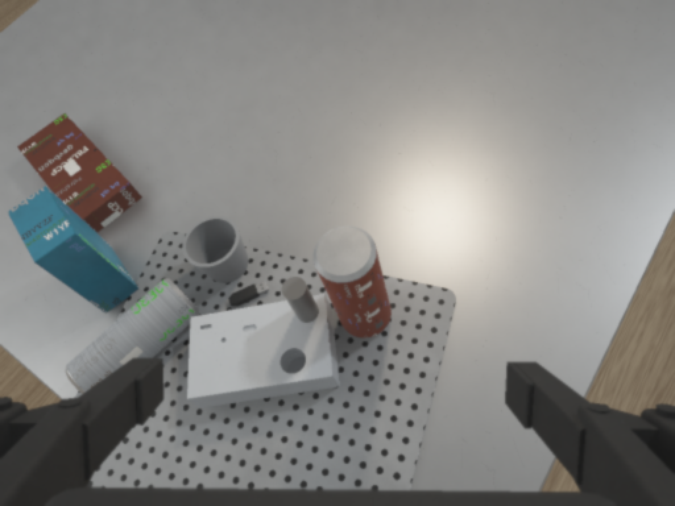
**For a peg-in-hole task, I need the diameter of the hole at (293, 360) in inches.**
1

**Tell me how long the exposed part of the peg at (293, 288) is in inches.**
2

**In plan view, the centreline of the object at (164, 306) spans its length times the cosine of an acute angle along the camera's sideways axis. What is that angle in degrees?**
44

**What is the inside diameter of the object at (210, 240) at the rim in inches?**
2

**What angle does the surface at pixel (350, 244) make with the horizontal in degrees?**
0

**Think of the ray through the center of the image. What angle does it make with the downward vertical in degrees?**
31

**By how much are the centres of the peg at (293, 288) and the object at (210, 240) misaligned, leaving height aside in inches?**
5

